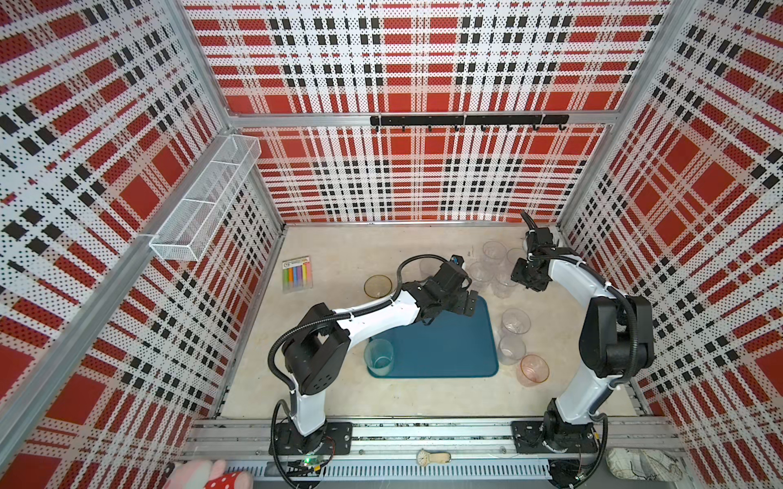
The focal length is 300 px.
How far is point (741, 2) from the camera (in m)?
0.60
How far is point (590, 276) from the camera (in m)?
0.58
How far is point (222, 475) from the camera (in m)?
0.66
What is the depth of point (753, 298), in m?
0.58
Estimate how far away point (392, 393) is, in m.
0.83
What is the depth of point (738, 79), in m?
0.60
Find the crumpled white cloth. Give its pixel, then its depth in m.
(628, 464), 0.683 m
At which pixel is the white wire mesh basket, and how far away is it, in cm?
(185, 233), 69.3 cm
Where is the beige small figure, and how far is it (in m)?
(424, 457), 0.708 m
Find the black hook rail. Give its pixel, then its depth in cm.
(380, 123), 90.0 cm
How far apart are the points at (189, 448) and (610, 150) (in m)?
1.48
